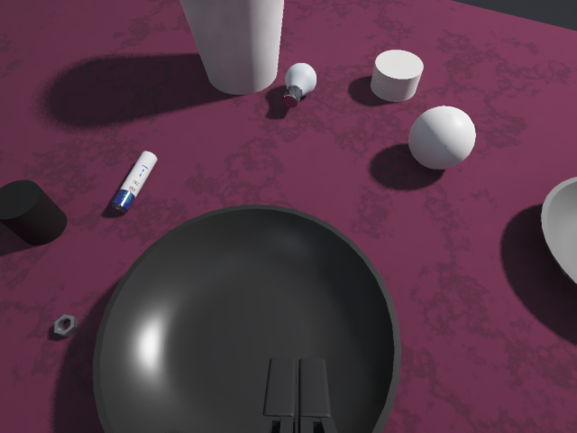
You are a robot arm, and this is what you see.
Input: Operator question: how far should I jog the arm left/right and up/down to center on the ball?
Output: To point right at the ball, I need to shift 0.085 m right and 0.080 m up.
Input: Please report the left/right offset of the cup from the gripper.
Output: Compared with the fingertips, the cup sits off to the side by 0.042 m left.
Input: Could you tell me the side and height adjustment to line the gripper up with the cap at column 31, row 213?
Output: The end effector points straight at the cap at column 31, row 213 after shifting 0.145 m left and 0.041 m up.
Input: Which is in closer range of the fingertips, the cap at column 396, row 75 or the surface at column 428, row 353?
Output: Of the cap at column 396, row 75 and the surface at column 428, row 353, the manipulator's fingertips sit nearer to the surface at column 428, row 353.
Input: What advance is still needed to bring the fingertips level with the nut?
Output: Moving straight along its axis, the tool tip reaches the level of the nut after 0.055 m.
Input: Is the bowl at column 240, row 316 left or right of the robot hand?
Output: Relative to the end effector, the bowl at column 240, row 316 falls on the left.
